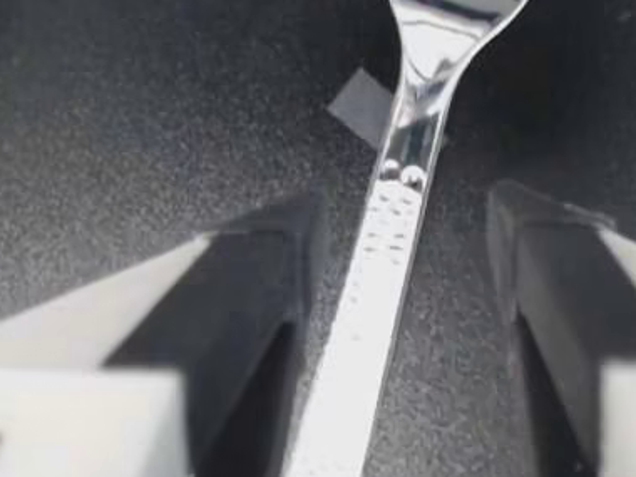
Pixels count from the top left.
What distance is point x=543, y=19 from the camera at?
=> Roughly 16.3 cm
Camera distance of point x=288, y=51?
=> Roughly 17.0 cm
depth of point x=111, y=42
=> Roughly 17.6 cm
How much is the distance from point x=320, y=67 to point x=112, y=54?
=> Roughly 3.5 cm
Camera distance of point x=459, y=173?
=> Roughly 17.5 cm
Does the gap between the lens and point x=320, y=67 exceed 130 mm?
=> Yes
